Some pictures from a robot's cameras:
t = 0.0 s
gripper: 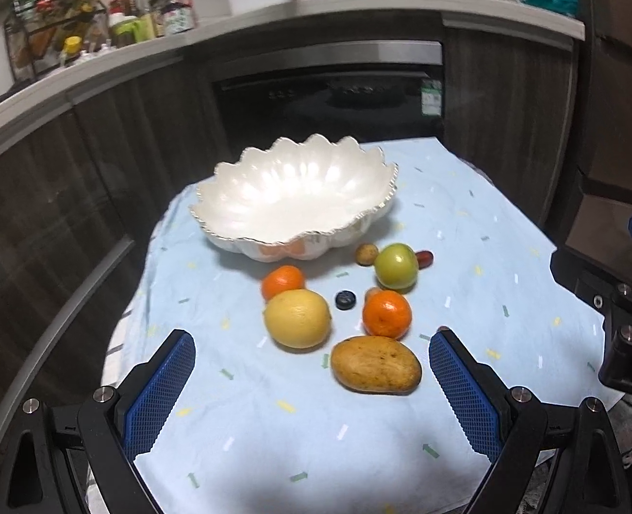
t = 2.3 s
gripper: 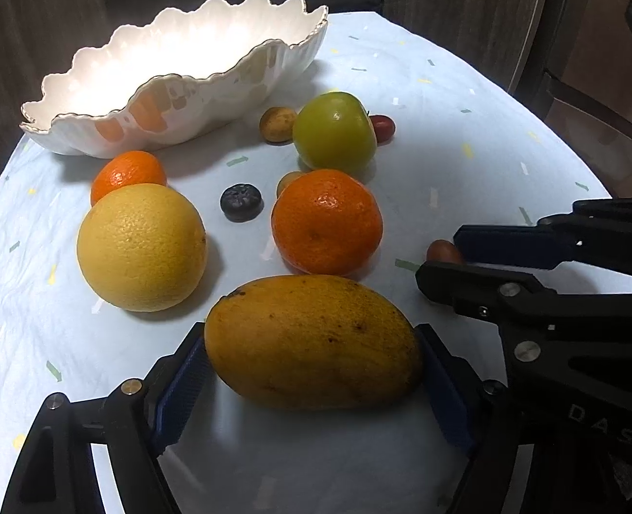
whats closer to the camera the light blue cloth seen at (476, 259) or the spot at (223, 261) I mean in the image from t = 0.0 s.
The light blue cloth seen at (476, 259).
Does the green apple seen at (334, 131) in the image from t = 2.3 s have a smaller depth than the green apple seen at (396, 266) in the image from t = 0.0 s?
Yes.
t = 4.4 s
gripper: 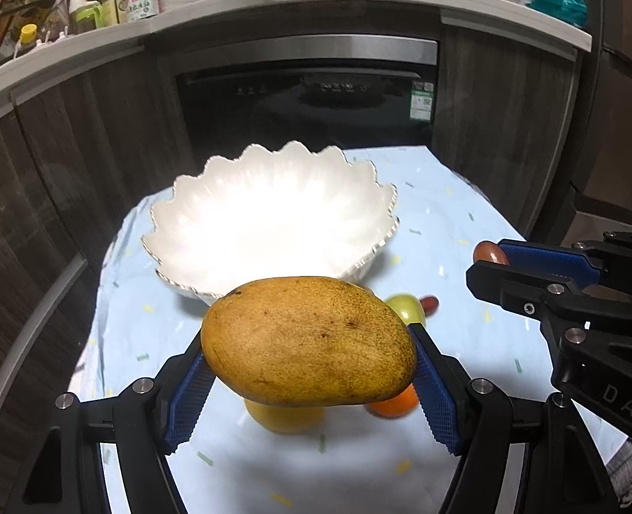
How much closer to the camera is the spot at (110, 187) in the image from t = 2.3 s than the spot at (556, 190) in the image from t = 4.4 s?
16.0 inches.
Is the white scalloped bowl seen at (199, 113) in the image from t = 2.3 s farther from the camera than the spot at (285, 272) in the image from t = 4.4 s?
No.
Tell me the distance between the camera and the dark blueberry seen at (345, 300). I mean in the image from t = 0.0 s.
11.7 inches.
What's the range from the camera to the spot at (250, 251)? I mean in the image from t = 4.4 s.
13.6 inches.
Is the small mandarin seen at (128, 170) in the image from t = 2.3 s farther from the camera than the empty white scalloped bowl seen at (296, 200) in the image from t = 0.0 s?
No.
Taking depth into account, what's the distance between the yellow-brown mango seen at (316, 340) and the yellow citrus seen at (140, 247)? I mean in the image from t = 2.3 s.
2.6 inches.
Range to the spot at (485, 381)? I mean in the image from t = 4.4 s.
2.9 inches.
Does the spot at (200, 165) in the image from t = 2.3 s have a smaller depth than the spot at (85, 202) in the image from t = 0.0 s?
Yes.
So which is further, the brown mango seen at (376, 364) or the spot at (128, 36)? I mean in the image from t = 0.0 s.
The spot at (128, 36).
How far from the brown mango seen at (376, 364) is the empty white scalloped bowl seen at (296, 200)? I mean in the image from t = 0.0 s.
12.0 inches.
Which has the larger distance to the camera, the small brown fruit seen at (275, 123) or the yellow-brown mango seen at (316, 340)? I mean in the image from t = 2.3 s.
The small brown fruit.
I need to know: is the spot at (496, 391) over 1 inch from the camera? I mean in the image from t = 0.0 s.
Yes.
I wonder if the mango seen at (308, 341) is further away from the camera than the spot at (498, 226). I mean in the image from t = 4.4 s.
No.
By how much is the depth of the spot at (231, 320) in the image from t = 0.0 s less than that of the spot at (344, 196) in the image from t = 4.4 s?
3.2 inches.
